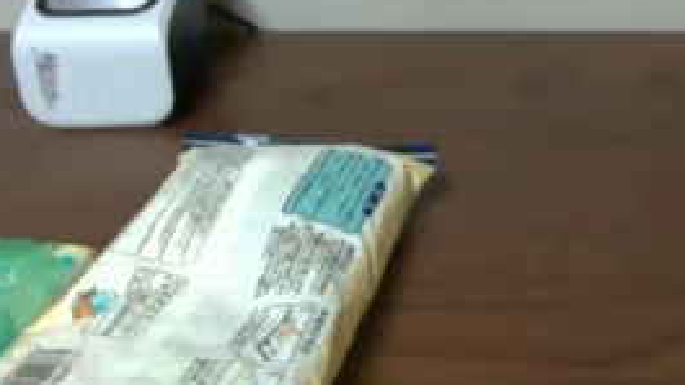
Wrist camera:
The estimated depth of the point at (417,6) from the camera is 600 mm.
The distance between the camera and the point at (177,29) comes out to 521 mm.
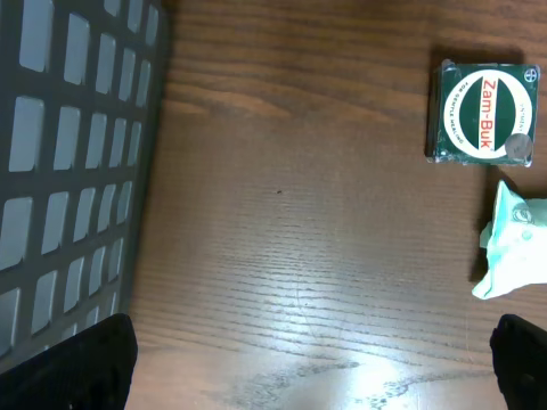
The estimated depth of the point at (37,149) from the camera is 150 mm.
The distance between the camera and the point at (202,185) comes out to 281 mm.
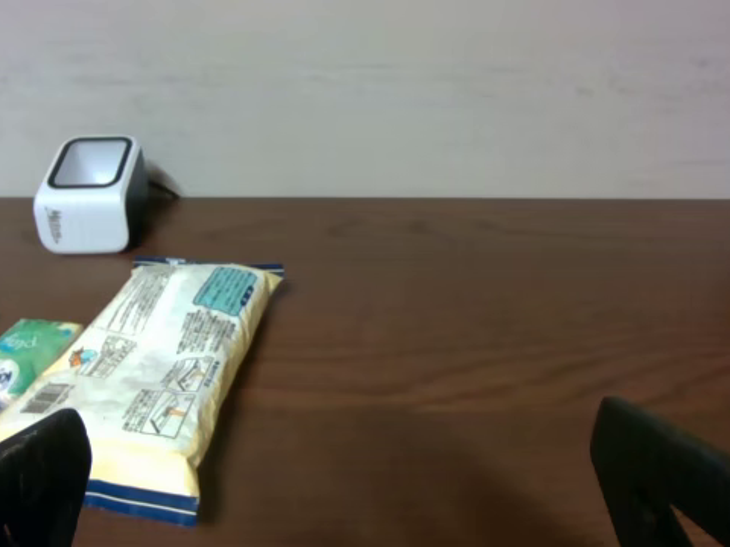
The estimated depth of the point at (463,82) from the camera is 548 mm.
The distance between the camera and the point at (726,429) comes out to 313 mm.
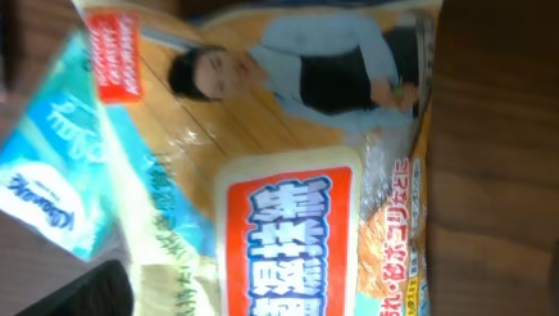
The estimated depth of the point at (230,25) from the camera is 128 mm.
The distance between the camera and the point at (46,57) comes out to 190 mm.
